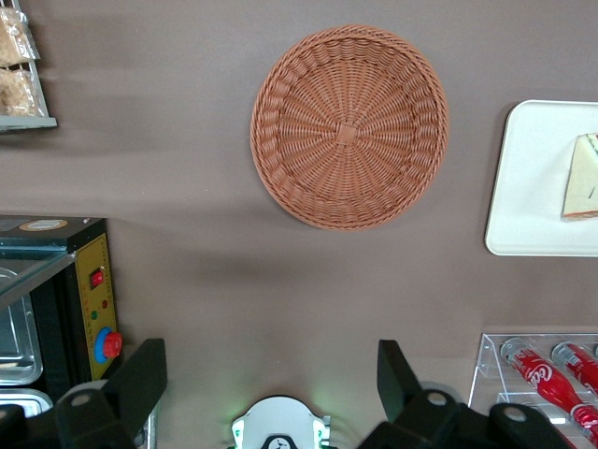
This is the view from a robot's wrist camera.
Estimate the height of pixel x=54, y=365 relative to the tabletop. ~13.3 cm
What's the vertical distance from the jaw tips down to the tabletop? ~46.3 cm
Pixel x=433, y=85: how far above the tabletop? ~6.1 cm
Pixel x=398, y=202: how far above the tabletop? ~4.6 cm
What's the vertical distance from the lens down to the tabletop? ~60.5 cm
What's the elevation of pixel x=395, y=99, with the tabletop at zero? ~1.5 cm
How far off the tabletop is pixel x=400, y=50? ~6.2 cm
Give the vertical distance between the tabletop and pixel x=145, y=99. ~0.0 cm
